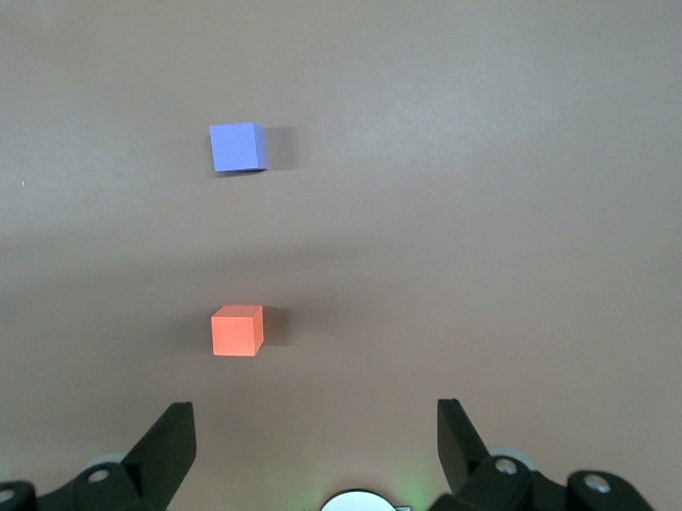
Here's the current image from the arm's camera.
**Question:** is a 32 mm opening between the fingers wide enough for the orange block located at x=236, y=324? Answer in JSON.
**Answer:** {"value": false}

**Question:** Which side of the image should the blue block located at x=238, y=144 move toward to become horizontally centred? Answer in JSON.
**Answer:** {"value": "right"}

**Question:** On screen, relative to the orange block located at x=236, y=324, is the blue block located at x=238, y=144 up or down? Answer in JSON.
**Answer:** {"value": "up"}

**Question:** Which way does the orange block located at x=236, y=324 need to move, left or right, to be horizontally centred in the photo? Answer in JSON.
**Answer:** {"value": "right"}

